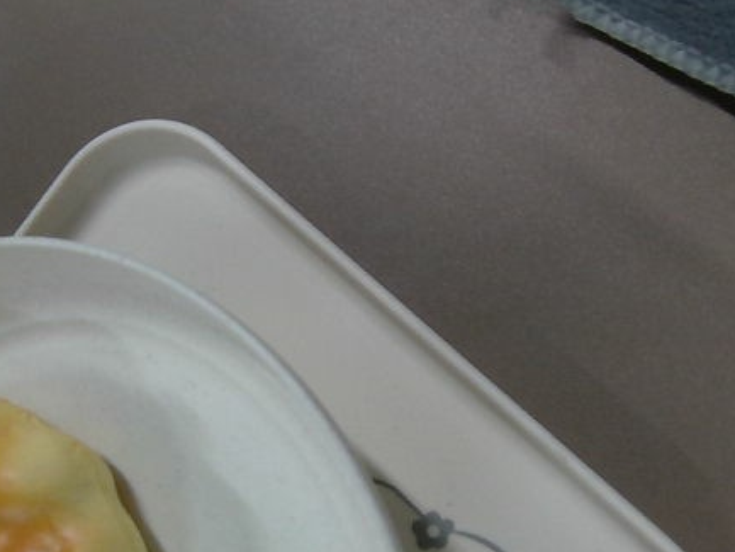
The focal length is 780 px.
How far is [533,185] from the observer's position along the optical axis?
0.677 ft

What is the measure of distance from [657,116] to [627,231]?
30 mm

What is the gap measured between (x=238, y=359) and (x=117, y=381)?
0.109ft

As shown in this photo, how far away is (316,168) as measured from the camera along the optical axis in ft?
0.737

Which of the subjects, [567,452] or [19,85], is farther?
[19,85]

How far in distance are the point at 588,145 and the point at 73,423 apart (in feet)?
0.473

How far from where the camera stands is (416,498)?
20.4 centimetres

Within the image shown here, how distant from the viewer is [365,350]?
21.2 centimetres

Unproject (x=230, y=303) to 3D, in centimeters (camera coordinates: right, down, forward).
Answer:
(-4.0, 0.8, 22.6)

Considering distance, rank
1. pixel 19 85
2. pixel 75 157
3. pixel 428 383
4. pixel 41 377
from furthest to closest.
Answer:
pixel 19 85 → pixel 75 157 → pixel 428 383 → pixel 41 377

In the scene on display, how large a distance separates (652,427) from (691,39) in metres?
0.095

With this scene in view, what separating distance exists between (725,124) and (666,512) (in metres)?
0.096

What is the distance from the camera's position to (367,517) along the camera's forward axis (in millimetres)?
151

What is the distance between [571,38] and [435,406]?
0.103m

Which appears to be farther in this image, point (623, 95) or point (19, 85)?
point (19, 85)

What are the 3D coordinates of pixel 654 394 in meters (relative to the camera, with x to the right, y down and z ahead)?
(0.071, 0.029, 0.193)

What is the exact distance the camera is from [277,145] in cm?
22.9

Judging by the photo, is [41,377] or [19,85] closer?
[41,377]

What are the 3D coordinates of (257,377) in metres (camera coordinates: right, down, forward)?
(-0.023, 0.021, 0.163)

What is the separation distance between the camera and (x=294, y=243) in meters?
0.221

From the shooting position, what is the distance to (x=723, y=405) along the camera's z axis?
188mm

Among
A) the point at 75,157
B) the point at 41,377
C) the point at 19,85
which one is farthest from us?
the point at 19,85

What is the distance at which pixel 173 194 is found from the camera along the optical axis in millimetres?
234
